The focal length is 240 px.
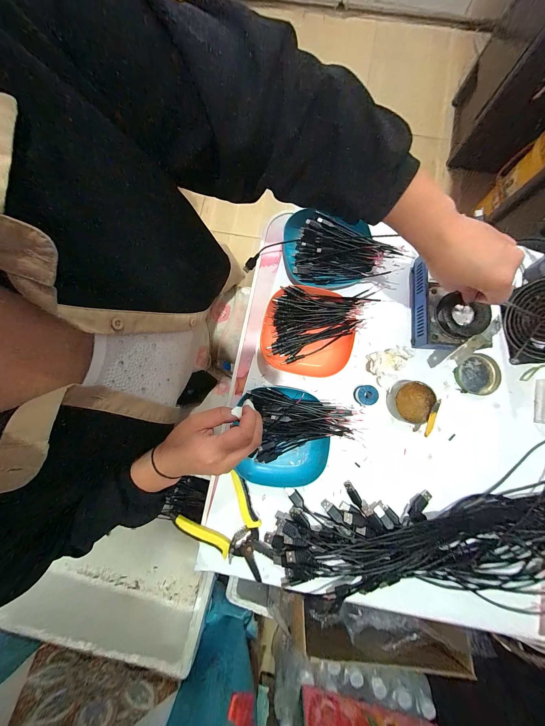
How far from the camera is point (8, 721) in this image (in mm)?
398

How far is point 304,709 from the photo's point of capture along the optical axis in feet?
1.825

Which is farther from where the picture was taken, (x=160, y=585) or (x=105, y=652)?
(x=160, y=585)

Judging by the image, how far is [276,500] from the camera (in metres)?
0.367

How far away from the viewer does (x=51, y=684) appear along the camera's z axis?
454 millimetres

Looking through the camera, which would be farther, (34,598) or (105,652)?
(34,598)

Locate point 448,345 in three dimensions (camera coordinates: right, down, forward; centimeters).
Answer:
(25.9, -2.6, 35.4)

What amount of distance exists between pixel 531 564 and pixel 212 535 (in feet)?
1.481

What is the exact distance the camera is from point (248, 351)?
1.288ft

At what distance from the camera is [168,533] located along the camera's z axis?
0.731m

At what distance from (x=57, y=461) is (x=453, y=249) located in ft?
1.711

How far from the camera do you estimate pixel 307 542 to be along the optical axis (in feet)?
1.085

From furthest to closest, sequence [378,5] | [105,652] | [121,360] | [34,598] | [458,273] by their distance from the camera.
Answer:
[378,5]
[34,598]
[105,652]
[458,273]
[121,360]

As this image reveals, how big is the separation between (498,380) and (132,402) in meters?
0.524

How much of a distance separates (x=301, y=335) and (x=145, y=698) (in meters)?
0.752

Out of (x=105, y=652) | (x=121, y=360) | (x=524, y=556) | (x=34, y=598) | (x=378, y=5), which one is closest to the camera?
(x=121, y=360)

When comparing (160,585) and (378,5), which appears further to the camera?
(378,5)

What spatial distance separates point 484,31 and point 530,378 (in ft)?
5.502

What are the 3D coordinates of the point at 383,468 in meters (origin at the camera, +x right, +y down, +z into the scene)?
(0.173, 0.164, 0.373)

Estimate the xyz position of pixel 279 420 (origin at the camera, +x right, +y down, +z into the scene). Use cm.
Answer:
(1.1, 8.4, 35.5)

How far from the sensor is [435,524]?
1.149 ft

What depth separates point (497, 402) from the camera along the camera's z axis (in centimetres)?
37.7

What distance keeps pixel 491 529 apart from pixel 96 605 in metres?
0.884
